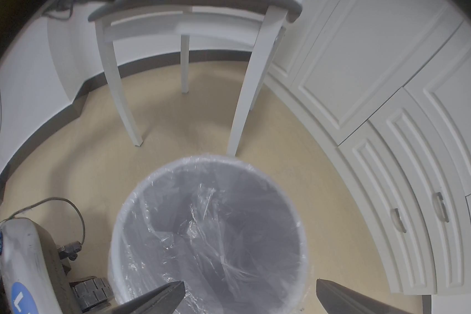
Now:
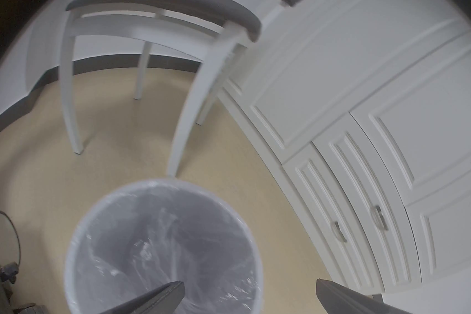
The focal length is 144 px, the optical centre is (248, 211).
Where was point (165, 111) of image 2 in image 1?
[215, 101]
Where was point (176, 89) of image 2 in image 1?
[221, 79]
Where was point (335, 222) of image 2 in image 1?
[395, 209]
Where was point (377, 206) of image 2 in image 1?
[439, 193]
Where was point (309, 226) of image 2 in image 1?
[367, 213]
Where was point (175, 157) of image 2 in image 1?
[234, 141]
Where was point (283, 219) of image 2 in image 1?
[340, 204]
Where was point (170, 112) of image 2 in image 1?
[220, 102]
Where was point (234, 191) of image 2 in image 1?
[290, 174]
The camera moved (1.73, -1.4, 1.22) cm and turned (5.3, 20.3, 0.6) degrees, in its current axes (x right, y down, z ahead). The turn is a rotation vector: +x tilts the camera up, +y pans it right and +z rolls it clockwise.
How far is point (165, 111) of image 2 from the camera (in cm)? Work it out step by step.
Match in image 1: (215, 101)
Lens distortion: too large to triangulate
Depth ≈ 49.9 cm
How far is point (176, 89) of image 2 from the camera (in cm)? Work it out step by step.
Match in image 1: (221, 79)
Lens distortion: too large to triangulate
Depth ≈ 59.1 cm
